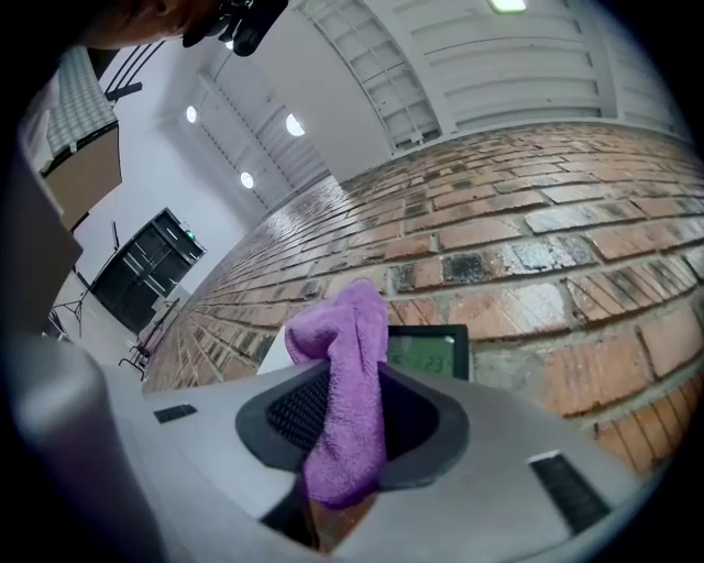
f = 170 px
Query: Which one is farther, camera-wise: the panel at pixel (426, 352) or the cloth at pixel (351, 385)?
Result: The panel
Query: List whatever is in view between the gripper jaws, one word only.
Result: Cloth
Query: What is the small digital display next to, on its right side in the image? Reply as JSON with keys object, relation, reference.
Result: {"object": "digital display", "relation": "next to", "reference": "brick wall"}
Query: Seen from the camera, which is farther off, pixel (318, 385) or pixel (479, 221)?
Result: Pixel (479, 221)
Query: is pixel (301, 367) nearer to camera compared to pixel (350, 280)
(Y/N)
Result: Y
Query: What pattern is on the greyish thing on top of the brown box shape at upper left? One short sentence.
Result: It has a small checked grid pattern.
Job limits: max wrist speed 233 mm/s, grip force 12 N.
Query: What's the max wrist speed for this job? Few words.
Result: 233 mm/s
